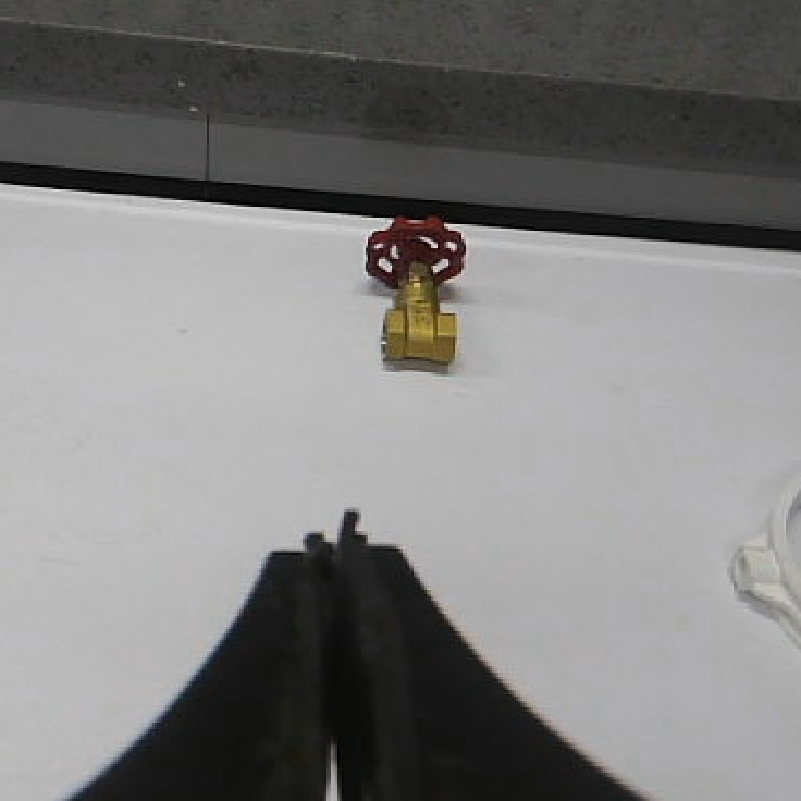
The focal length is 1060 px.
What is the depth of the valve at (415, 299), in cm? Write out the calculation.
Actual size: about 7.1 cm
Opposite edges: (415, 220), (415, 358)
Apparent size = 358 - 220 = 138 px
Distance = focal length * actual size / apparent size = 1060 * 7.1 / 138 = 54.5 cm
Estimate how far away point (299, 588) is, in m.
0.113
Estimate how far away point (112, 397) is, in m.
0.486
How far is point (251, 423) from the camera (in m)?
0.482
